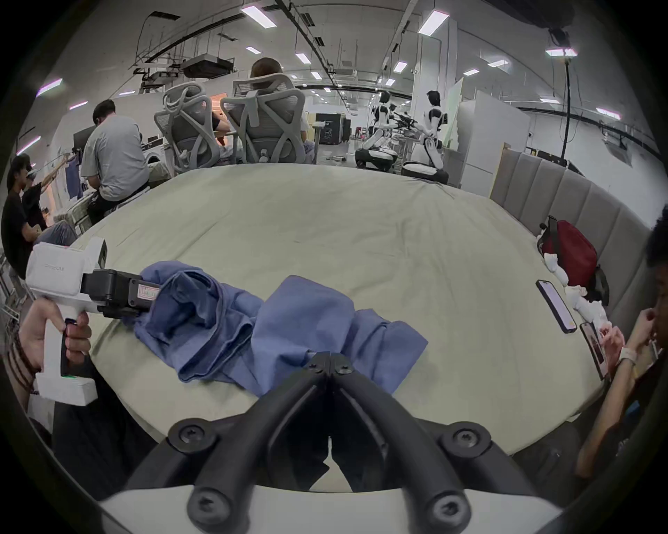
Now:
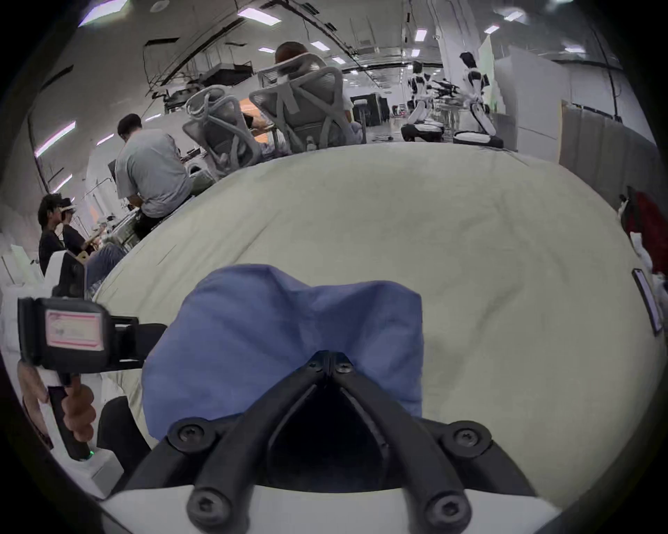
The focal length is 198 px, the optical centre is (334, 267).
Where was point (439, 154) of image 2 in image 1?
[372, 182]
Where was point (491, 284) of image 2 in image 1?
[364, 274]
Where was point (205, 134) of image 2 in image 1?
[172, 127]
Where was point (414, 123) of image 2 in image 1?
[368, 149]
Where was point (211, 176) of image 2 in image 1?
[168, 170]
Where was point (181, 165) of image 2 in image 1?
[141, 153]
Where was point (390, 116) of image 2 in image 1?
[350, 138]
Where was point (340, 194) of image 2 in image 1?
[274, 206]
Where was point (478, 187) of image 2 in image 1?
[388, 211]
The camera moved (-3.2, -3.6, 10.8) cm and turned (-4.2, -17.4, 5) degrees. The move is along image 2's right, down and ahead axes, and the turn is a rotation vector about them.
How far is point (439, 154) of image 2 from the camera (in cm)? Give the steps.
Same point in image 1: (372, 182)
Lens distortion: too large to triangulate
Estimated depth ≈ 55.1 cm
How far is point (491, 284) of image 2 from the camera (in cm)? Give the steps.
Same point in image 1: (364, 274)
Lens distortion: too large to triangulate
Estimated depth ≈ 16.6 cm
